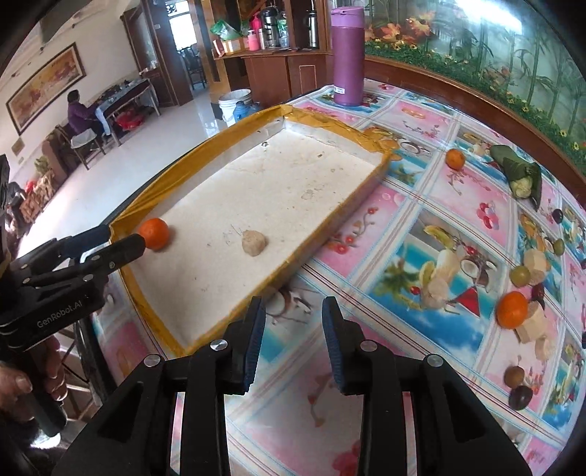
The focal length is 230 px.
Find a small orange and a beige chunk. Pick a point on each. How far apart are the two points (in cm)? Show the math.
Small orange: at (153, 230), depth ≈ 20.6 cm
Beige chunk: at (253, 240), depth ≈ 19.8 cm
Gap across the image ≈ 11.2 cm
Depth gap = 20.6 − 19.8 = 0.8 cm
Total distance = √(gap across the image² + depth gap²) = √(11.2² + 0.8²) = 11.2 cm
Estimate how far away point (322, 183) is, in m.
0.25
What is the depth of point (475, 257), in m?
0.18
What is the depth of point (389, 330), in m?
0.16
